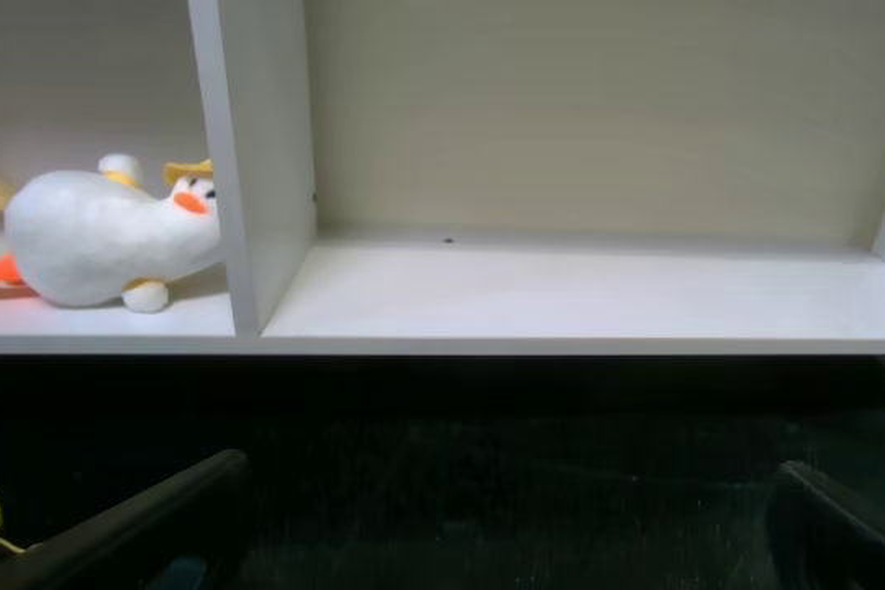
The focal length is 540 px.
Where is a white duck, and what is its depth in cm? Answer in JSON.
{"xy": [105, 240], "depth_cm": 29.1}
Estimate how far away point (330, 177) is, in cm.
45.2
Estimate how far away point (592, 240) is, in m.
0.484
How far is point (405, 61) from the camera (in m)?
0.416
